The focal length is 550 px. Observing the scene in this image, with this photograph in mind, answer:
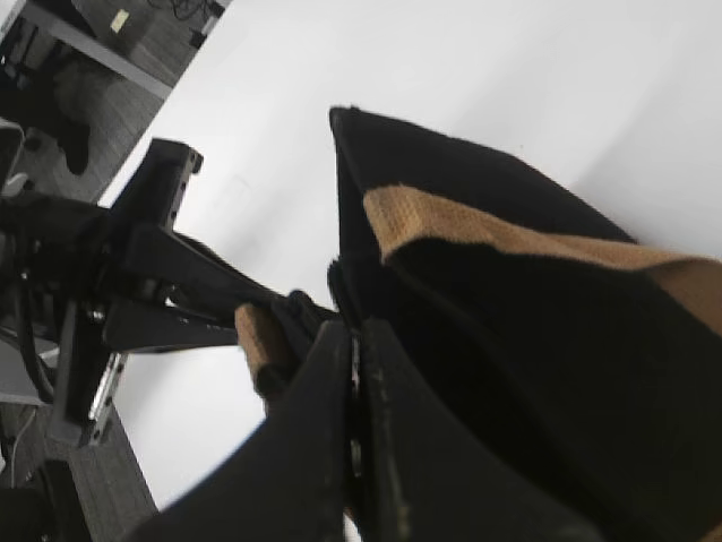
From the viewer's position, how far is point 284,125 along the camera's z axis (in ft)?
1.67

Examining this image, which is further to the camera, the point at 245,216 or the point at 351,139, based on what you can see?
the point at 245,216

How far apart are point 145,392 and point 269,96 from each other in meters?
0.31

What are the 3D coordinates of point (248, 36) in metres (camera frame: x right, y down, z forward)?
(-0.122, -0.254, 0.598)

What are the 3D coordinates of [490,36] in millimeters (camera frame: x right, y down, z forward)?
(89, -162, 380)

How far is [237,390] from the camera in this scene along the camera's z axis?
17.71 inches

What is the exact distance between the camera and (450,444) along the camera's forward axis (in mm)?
76

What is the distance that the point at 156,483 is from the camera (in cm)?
48.7

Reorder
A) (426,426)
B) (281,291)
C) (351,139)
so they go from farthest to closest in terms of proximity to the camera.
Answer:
(281,291) → (351,139) → (426,426)

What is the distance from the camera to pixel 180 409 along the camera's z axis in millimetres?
494

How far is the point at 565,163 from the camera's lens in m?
0.32

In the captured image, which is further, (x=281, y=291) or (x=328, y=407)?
(x=281, y=291)

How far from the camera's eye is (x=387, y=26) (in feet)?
1.49

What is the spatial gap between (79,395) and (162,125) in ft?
1.71

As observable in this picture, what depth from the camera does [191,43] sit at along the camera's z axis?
2136 mm

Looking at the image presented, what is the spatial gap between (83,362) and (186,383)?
0.28 meters

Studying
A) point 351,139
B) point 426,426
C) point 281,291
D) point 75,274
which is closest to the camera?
point 426,426

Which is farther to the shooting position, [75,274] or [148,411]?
[148,411]

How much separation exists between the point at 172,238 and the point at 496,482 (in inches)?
7.05

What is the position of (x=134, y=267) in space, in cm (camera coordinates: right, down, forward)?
(-8.8, -0.1, 21.8)

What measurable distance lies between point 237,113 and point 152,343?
405 mm

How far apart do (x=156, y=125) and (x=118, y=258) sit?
0.52m

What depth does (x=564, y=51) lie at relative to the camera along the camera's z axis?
0.34 m
